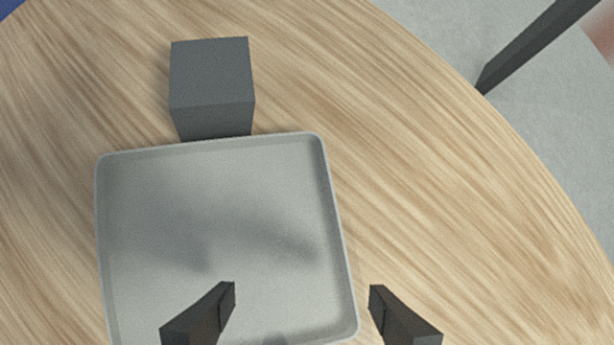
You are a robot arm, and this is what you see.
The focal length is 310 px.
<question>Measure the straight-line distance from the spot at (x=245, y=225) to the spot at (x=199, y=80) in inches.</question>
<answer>3.6 inches</answer>
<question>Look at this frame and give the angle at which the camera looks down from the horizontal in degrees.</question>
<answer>68 deg</answer>
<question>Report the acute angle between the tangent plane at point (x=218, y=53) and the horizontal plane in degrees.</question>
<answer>0 deg</answer>
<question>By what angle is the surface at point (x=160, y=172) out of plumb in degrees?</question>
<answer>90 deg</answer>
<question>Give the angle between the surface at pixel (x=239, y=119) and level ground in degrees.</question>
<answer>90 deg</answer>
